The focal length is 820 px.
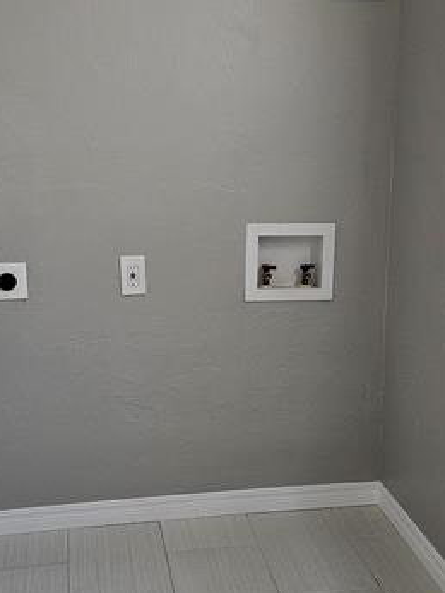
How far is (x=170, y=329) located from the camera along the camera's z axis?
253 centimetres

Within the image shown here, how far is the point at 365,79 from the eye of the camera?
2463mm

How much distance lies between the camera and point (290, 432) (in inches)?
105

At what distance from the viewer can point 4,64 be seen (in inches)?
89.6

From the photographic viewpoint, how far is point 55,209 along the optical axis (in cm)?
238

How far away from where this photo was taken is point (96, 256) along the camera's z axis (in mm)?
2437

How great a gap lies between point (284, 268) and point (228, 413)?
0.50 m

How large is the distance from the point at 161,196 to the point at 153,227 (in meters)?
0.10

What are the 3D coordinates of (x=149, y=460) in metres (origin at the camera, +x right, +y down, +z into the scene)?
(-0.23, 0.52, 2.61)

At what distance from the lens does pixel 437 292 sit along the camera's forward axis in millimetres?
2277

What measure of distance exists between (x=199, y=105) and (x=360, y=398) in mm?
1079

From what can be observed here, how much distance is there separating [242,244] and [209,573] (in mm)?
981

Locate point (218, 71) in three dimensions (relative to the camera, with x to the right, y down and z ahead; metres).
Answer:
(-0.01, -0.65, 2.37)

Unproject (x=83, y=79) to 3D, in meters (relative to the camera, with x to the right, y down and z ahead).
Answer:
(-0.39, -0.61, 2.32)

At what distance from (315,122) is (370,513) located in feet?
4.23

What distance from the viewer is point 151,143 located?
2391 millimetres

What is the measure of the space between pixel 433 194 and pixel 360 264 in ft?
1.30

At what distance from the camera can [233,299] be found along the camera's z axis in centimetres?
255
